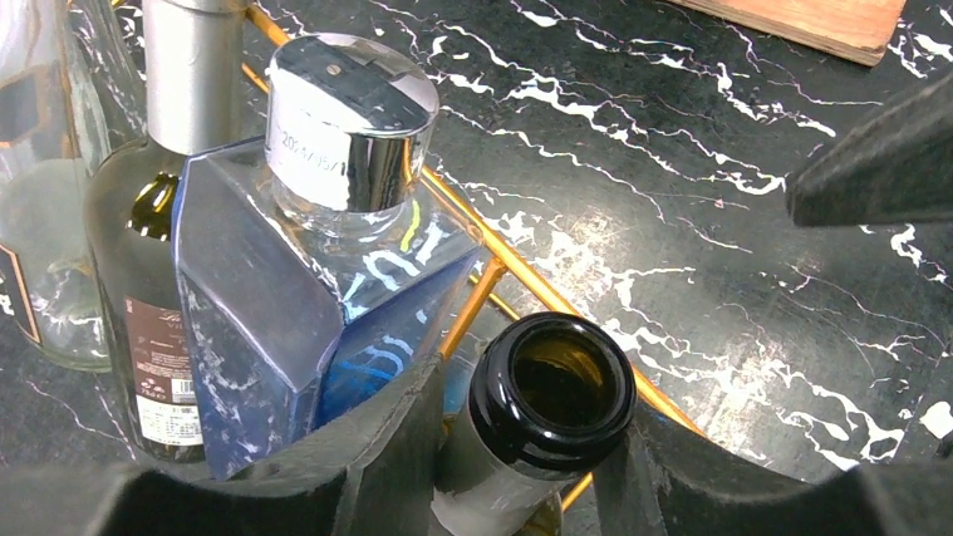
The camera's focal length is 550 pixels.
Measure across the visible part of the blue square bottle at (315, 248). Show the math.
Real size ≈ 7.8 cm
Edge pixels: (176, 273), (467, 221)
Apparent size = √((467 − 176)² + (273 − 221)²) = 296 px
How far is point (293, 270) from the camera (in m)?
0.122
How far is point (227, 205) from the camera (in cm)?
12.5
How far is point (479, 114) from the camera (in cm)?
38.9
